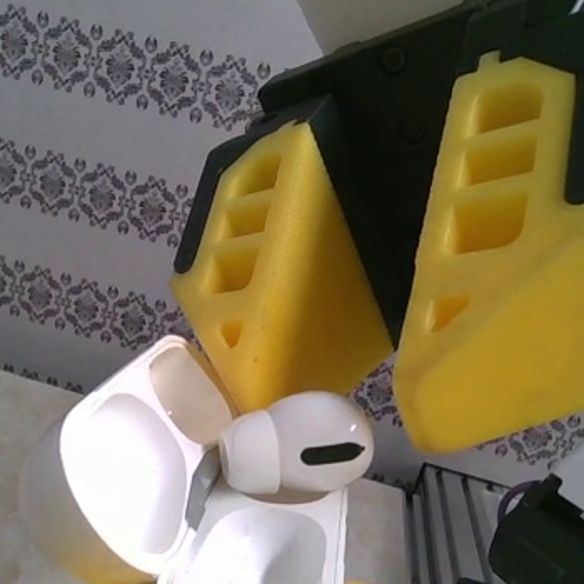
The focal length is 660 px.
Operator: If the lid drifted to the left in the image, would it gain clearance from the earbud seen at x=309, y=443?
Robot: Yes
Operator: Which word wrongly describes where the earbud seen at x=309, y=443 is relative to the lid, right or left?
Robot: Left
